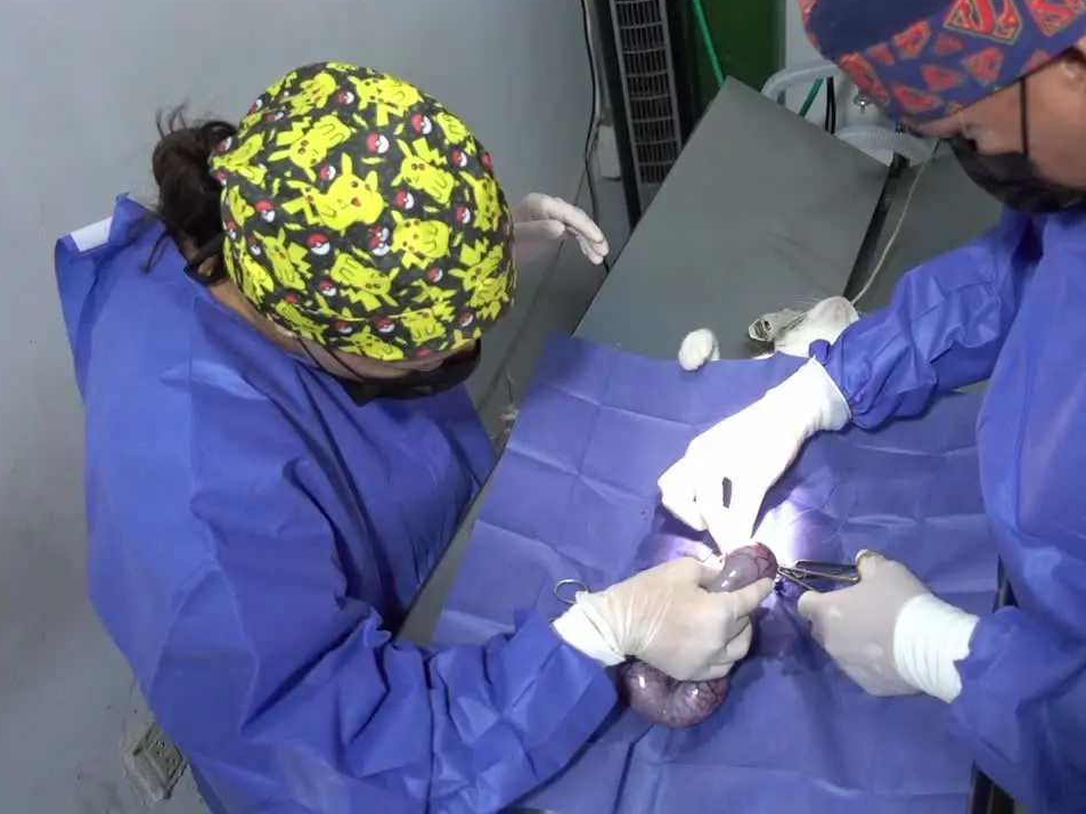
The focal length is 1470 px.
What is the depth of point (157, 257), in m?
1.18
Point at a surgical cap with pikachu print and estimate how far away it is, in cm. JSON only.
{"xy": [365, 217], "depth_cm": 104.0}
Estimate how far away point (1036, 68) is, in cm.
95.6
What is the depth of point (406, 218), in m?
1.05
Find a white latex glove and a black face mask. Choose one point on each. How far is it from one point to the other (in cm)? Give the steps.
White latex glove: at (664, 621), depth ≈ 116.5 cm
Black face mask: at (1037, 188), depth ≈ 105.7 cm
Difference across the image ≈ 42.4 cm
Depth difference = 116.5 - 105.7 = 10.8 cm
Distance = √(difference across the image² + depth difference²) = √(42.4² + 10.8²) = 43.8 cm
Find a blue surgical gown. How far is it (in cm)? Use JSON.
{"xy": [293, 559], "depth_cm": 109.6}
